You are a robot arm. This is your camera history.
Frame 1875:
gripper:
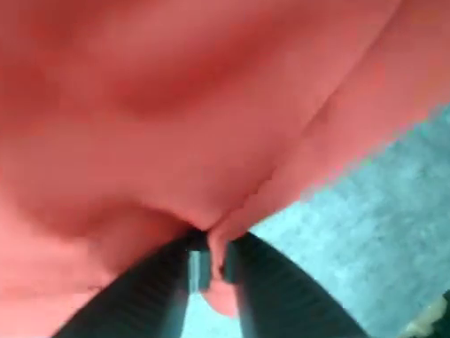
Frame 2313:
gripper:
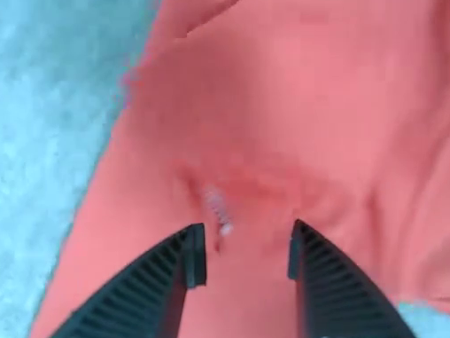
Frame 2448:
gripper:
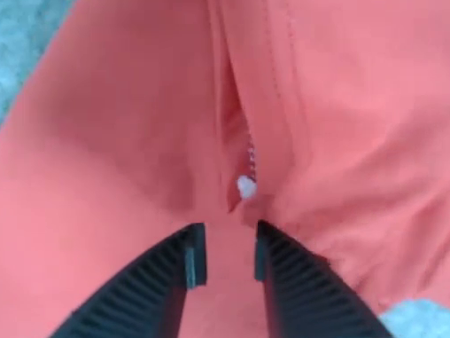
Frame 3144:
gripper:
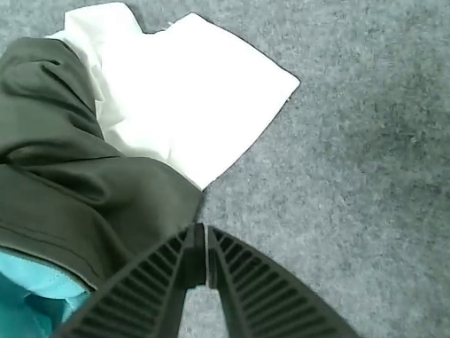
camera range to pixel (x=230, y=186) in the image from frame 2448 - 15.2cm
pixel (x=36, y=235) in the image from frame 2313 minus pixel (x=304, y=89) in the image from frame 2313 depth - 3.9cm
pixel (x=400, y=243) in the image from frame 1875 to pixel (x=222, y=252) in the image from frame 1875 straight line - 8.0cm
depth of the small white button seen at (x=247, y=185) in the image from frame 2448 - 15.1cm
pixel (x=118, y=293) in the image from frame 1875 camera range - 9.9cm
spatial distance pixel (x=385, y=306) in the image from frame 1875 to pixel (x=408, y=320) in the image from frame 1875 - 2.2cm
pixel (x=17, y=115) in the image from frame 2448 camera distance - 13.5cm
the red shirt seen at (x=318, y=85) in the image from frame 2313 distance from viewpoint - 15.1cm
